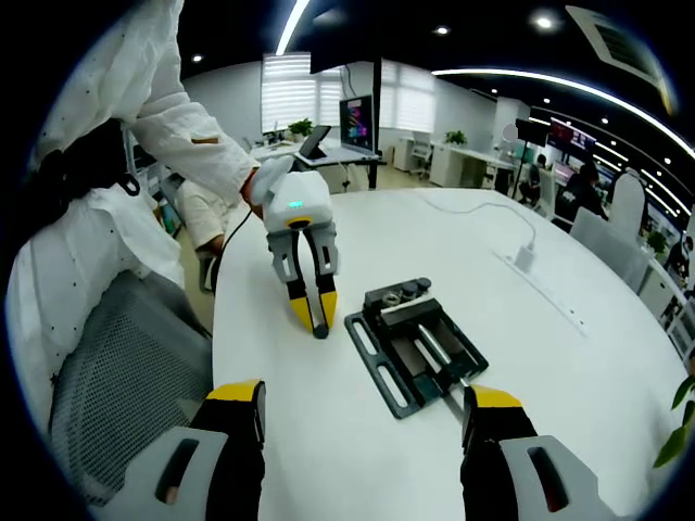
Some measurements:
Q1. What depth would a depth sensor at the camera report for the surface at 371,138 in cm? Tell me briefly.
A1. That's 72.9 cm.

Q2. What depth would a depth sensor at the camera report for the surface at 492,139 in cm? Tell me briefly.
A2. That's 447.2 cm.

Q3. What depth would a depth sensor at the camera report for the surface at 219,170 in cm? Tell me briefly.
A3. That's 26.2 cm.

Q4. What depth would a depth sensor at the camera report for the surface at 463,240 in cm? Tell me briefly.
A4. That's 50.3 cm.

